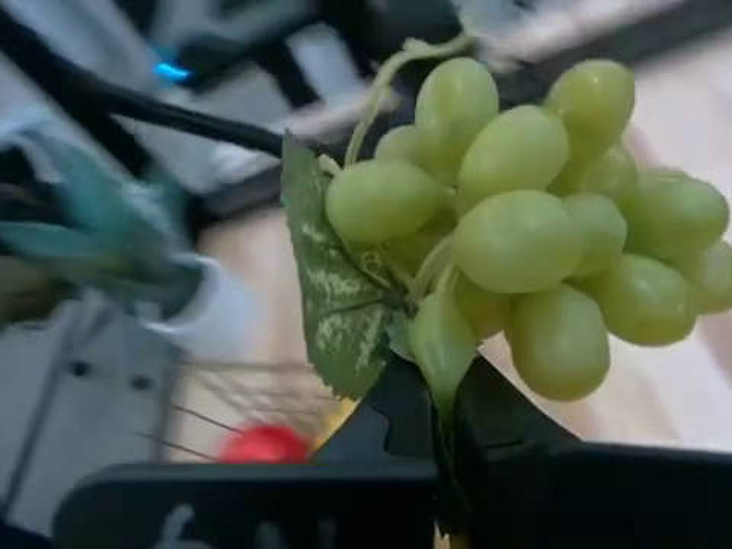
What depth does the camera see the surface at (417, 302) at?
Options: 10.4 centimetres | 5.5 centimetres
10.4 centimetres
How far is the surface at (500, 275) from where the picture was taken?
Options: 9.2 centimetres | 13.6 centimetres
9.2 centimetres
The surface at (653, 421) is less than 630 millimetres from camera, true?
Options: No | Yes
Yes
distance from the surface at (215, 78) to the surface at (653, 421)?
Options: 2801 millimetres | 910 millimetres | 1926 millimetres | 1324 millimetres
910 millimetres
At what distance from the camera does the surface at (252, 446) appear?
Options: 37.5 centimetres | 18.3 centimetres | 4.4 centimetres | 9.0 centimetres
37.5 centimetres
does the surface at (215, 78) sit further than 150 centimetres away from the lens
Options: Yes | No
No
